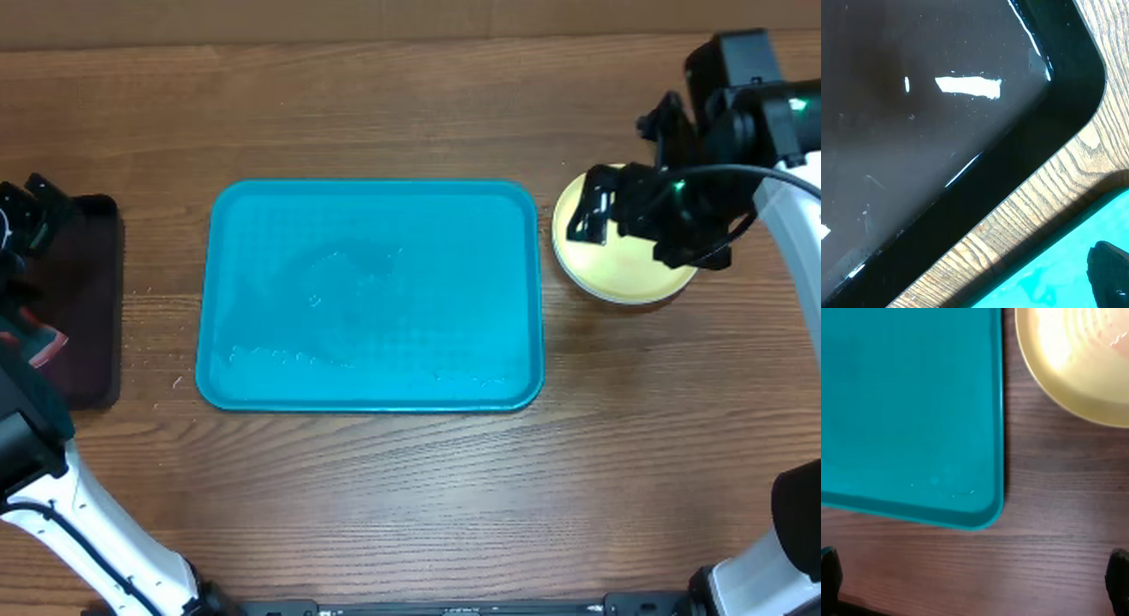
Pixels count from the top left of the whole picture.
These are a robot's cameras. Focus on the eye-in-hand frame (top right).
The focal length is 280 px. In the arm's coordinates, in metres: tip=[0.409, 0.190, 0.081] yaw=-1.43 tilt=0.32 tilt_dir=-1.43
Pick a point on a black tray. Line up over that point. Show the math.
Black tray: at (936, 154)
Going straight down, the gripper lands at: (909, 152)
Offset right in the image ≈ 0.017 m
Offset up in the image ≈ -0.003 m
Image right, in the arm's axes = (cos(yaw), sin(yaw)) = (cos(-1.43), sin(-1.43)) = (0.140, -0.990)
Image up, in the arm's axes = (-sin(yaw), cos(yaw)) = (0.990, 0.140)
Move = offset right × image right + offset up × image up = 0.017 × (0.140, -0.990) + (-0.003) × (0.990, 0.140) = (-0.001, -0.017) m
Target = tip + move = (0.409, 0.190) + (-0.001, -0.017) = (0.408, 0.173) m
Distance to move = √((-0.001)² + (-0.017)²) = 0.017 m
Lined up before moving (within 0.02 m)? 0.017 < 0.02, so yes
